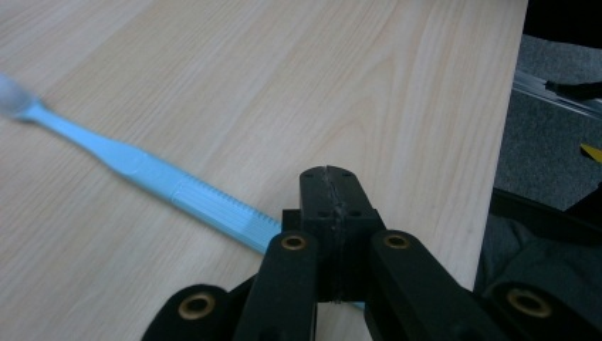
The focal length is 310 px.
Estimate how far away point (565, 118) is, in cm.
106.7
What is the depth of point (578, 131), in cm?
104.3
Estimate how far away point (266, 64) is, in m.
0.150
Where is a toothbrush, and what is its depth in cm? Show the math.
Position in the image: (198, 198)
Edge pixels: (126, 177), (141, 150)
Span in the image = sqrt((141 - 126)^2 + (177 - 150)^2) = 31 px
True span ≈ 1.2 cm
Depth = focal length * true span / span in the image = 310 * 1.2 / 31 = 12.0 cm
